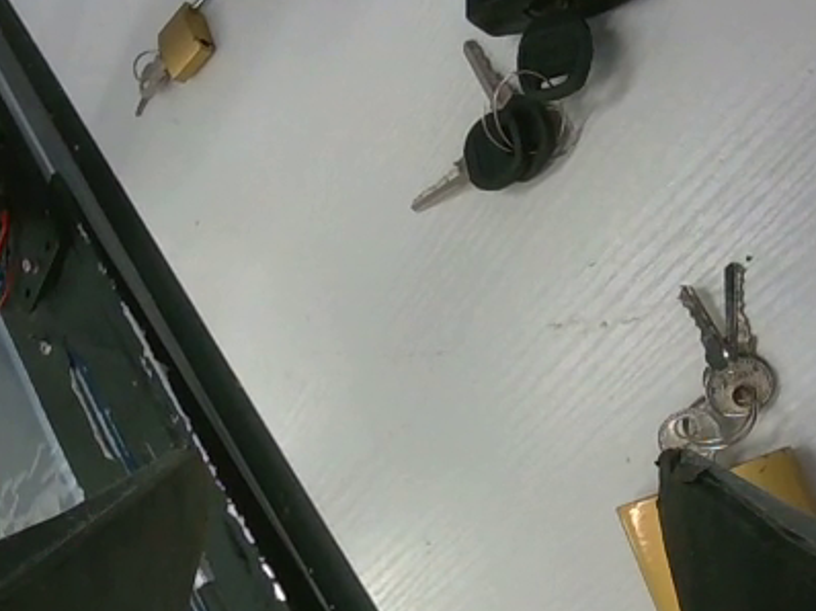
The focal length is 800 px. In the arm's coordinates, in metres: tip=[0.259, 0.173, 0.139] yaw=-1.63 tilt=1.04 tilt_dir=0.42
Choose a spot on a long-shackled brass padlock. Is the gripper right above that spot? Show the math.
Long-shackled brass padlock: at (187, 44)
Spot straight below the gripper: (684, 421)
Gap right in the picture ≈ -0.250 m
Gap up in the picture ≈ 0.176 m
Picture right, in the arm's axes = (cos(yaw), sin(yaw)) = (cos(-1.63), sin(-1.63)) = (-0.059, -0.998)
Picture up, in the arm's axes = (-sin(yaw), cos(yaw)) = (0.998, -0.059)
Move = gap right × picture right + gap up × picture up = -0.250 × (-0.059, -0.998) + 0.176 × (0.998, -0.059) = (0.190, 0.239) m
Target = tip + move = (0.259, 0.173) + (0.190, 0.239) = (0.449, 0.412) m
Distance to move = √(0.190² + 0.239²) = 0.305 m
Lined up (within 0.02 m)? 0.305 ≥ 0.02, so no
